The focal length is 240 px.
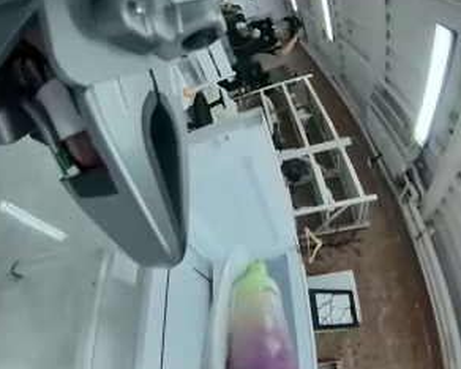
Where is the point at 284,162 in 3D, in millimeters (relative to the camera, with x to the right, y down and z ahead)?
(774, -317, 3486)

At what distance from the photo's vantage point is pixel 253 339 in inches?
4.28

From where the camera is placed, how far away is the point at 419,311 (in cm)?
223.4

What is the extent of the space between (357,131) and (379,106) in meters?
0.63

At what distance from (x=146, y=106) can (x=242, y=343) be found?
0.13m

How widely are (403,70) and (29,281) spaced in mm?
4100

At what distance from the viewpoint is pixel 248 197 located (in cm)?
44.8

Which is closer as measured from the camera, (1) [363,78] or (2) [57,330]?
(2) [57,330]

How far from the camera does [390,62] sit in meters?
2.99

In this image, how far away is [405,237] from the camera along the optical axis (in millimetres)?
2828

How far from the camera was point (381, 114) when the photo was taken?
332.2 cm

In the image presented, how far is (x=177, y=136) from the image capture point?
138 millimetres

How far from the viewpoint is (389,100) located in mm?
3208

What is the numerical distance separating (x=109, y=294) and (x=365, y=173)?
150.45 inches

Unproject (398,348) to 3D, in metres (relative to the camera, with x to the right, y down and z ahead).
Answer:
(2.063, 1.778, 2.058)

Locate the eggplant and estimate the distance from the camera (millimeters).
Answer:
[256,325], 116 millimeters

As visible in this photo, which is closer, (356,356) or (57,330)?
(57,330)

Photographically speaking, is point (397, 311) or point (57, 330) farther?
point (397, 311)
